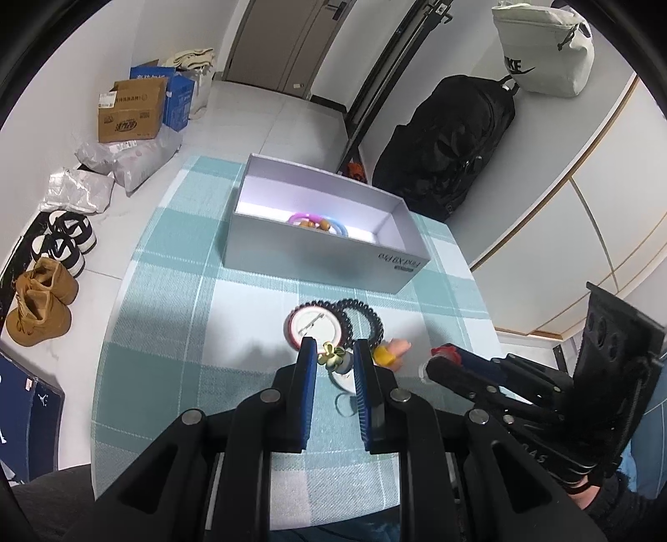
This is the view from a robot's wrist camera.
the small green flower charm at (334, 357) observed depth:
121 millimeters
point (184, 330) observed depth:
163 millimeters
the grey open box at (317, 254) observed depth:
208 millimeters
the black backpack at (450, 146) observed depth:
441 millimeters
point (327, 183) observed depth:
258 millimeters
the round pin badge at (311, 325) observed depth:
198 millimeters
